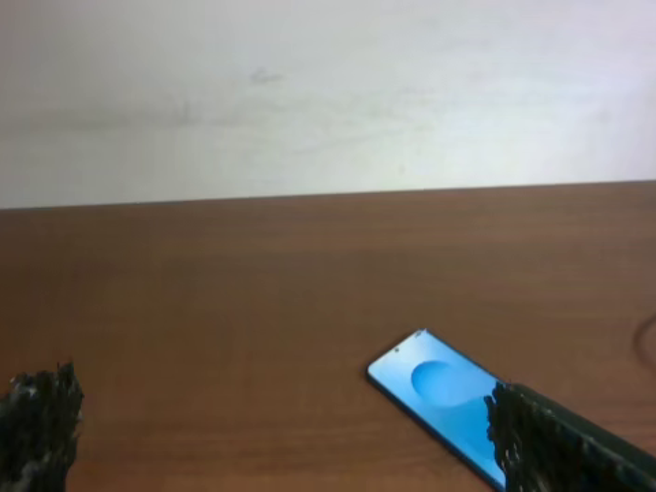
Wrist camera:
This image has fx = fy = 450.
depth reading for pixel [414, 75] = 0.569 meters.
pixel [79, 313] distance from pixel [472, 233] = 0.456 meters.
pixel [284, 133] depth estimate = 0.600 meters.
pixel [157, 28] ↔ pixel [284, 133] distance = 0.200 meters.
